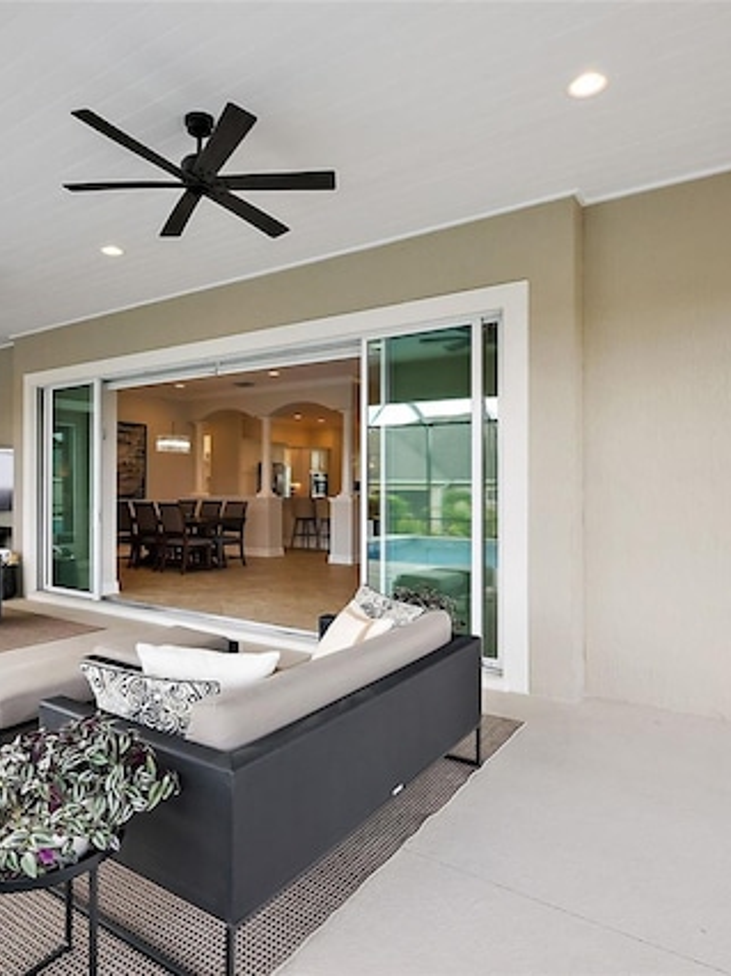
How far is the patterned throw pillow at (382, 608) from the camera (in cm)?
288.7
